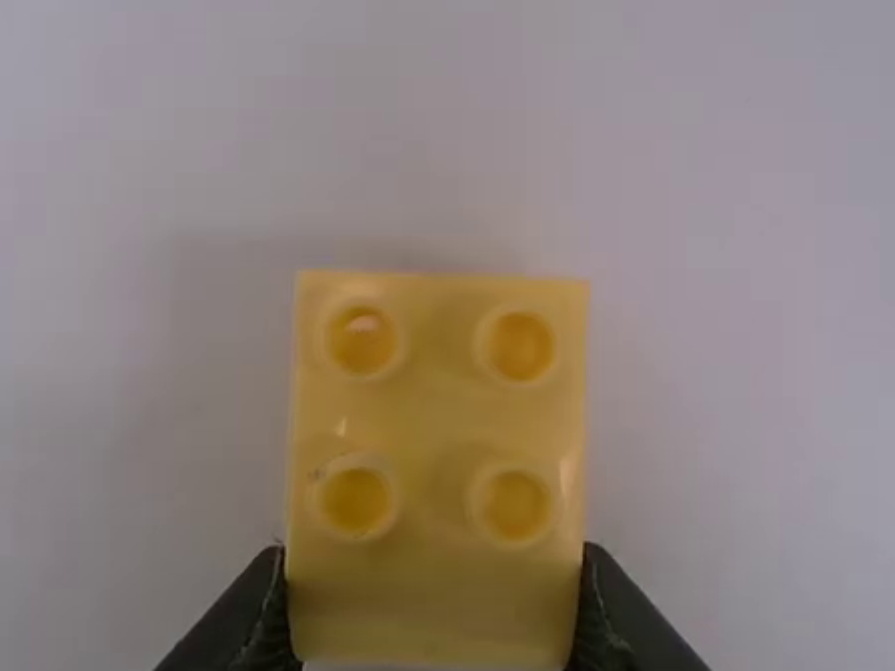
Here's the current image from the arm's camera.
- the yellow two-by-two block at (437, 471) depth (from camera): 8.6 centimeters
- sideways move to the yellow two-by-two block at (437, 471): Right by 0.2 centimeters
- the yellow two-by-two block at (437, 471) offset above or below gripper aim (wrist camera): Up by 1.9 centimeters
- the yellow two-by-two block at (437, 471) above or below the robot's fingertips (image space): Above
